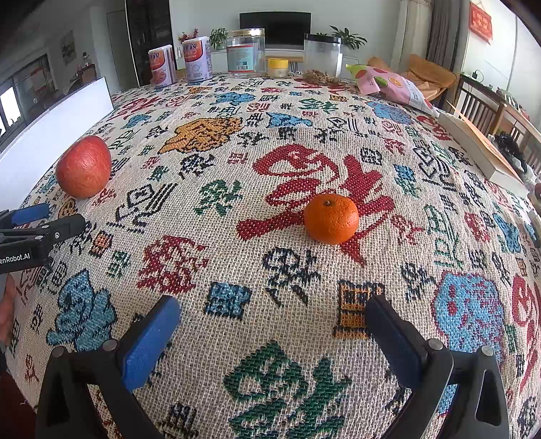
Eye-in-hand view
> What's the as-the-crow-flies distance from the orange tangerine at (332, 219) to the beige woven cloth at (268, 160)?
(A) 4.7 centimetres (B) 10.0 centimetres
(B) 10.0 centimetres
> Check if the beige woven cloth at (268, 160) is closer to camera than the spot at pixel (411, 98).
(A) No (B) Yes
(B) Yes
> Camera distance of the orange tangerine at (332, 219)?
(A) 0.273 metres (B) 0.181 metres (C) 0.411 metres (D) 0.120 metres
(D) 0.120 metres
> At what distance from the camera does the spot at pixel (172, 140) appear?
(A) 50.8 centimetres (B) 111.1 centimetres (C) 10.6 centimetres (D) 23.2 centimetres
(D) 23.2 centimetres
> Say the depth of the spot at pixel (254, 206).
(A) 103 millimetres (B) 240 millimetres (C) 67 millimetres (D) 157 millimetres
(D) 157 millimetres
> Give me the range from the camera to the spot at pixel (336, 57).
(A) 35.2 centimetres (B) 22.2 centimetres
(A) 35.2 centimetres
